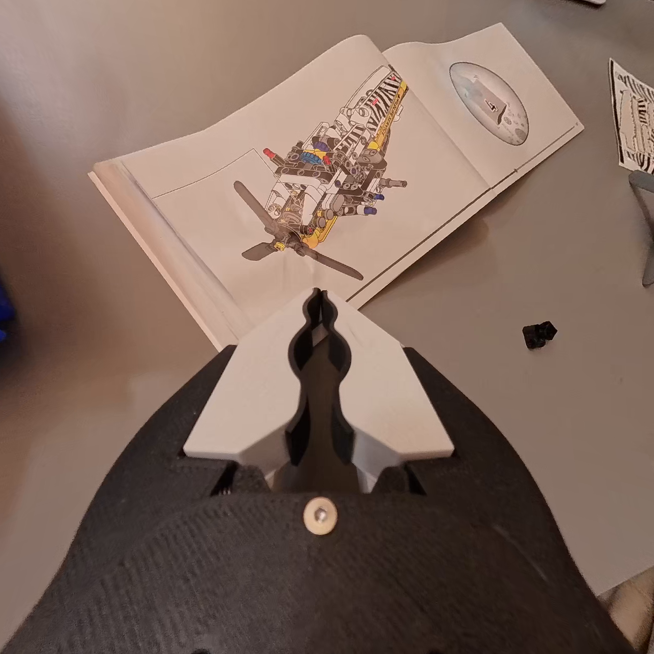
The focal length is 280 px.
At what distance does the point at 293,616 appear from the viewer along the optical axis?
1.58 inches

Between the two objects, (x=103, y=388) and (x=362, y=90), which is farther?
(x=362, y=90)

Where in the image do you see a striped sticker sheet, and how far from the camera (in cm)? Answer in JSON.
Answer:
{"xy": [636, 117], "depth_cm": 29.7}

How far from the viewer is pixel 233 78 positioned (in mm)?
170

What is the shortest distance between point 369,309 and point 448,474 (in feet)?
0.36

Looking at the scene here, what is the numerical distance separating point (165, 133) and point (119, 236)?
6.4 cm

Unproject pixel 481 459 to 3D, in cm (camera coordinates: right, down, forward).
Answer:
(3.5, 3.0, 6.4)

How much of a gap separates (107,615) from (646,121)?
526mm

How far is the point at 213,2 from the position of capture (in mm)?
178

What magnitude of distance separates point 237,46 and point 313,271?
15.6 cm

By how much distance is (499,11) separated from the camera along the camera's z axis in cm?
26.9

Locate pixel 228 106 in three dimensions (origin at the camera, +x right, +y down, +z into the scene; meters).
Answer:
(-0.058, -0.131, 0.164)

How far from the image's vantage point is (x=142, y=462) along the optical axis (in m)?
0.06

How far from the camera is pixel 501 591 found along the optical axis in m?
0.04

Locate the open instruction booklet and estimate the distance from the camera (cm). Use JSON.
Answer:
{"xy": [316, 164], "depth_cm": 15.9}

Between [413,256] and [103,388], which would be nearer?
[103,388]

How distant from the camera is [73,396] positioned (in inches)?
4.55

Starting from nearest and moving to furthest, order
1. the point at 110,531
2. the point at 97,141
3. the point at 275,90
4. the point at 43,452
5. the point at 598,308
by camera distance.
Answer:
the point at 110,531
the point at 43,452
the point at 97,141
the point at 275,90
the point at 598,308

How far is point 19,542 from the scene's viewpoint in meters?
0.10
